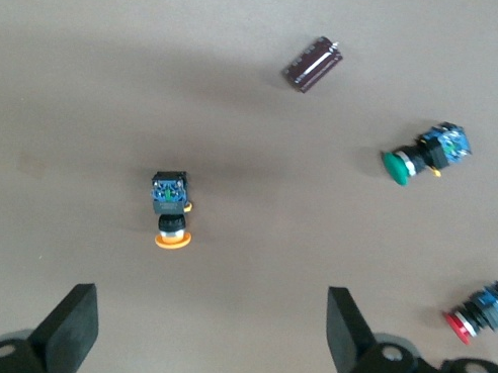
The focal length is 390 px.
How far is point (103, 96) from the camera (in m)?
0.40
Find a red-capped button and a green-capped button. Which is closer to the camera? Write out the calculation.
Red-capped button: pixel (484, 309), depth ≈ 45.2 cm
Green-capped button: pixel (421, 154), depth ≈ 40.1 cm
Comparison: 40.1 < 45.2
Answer: green-capped button
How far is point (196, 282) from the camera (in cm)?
47.1
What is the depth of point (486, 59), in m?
0.39
